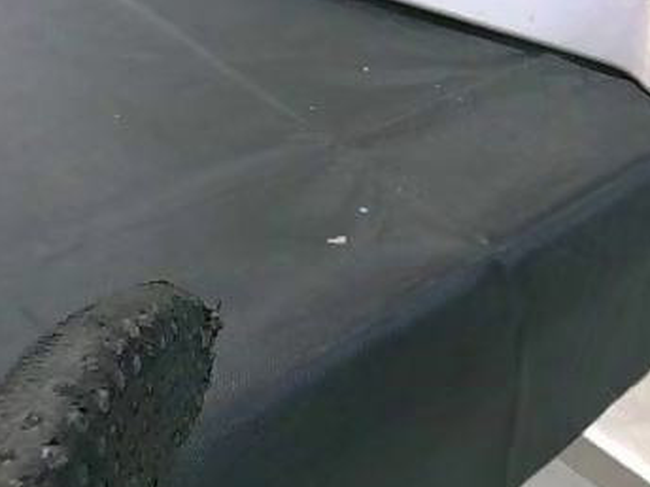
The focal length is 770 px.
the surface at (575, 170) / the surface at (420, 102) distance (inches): 2.7
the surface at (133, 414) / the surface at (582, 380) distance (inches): 9.7
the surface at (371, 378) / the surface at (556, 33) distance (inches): 8.1
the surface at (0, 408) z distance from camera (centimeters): 6.8
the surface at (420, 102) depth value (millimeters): 311
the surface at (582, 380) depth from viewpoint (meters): 0.291
